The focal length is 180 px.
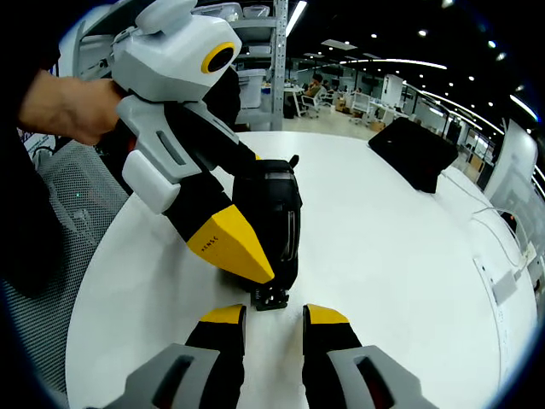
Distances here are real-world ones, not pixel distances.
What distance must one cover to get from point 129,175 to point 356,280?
0.631 ft

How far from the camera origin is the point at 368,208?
0.234 meters

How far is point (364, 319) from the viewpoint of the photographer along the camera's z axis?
0.388 feet

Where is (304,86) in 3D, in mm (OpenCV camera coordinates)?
(855, -3203, 4090)

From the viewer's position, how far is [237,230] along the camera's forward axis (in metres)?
0.088

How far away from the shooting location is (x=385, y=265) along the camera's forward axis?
161mm

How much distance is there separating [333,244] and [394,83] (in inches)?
233.11

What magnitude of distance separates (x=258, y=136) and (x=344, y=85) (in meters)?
5.750

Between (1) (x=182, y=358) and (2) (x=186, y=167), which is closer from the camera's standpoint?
(1) (x=182, y=358)

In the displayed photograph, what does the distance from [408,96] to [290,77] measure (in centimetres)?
361.2

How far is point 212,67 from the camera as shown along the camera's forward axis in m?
0.089

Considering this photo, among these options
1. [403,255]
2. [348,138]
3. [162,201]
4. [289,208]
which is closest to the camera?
[162,201]

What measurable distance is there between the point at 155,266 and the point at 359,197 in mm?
285

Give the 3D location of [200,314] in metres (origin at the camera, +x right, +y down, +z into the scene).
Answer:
(-0.061, 0.091, 0.122)

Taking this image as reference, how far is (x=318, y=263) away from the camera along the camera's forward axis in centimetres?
16.7

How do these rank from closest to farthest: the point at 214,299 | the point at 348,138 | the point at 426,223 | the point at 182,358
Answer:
the point at 182,358
the point at 214,299
the point at 426,223
the point at 348,138

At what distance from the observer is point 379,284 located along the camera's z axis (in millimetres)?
144

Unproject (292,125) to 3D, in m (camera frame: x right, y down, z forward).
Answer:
(0.356, -1.470, 3.102)

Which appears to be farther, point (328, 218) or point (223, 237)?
point (328, 218)

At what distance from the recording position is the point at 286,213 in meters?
0.113

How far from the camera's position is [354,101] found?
373.0 centimetres

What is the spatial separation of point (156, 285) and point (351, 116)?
5100mm
